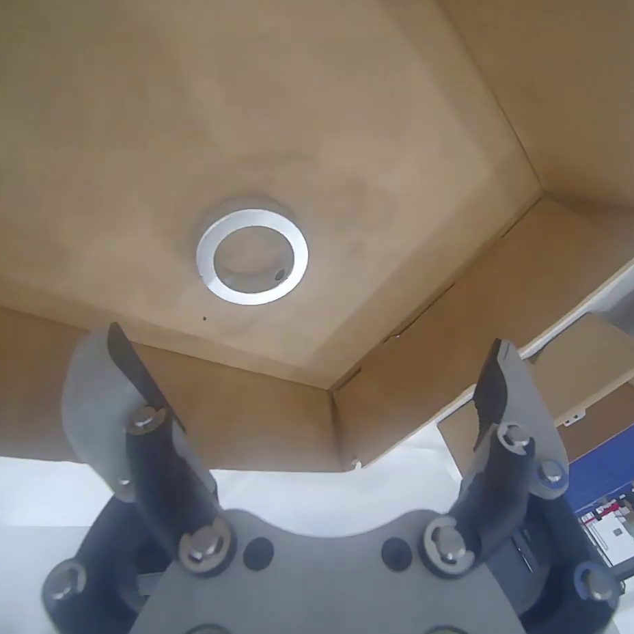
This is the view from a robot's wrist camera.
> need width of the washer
Approximately 4.7 cm
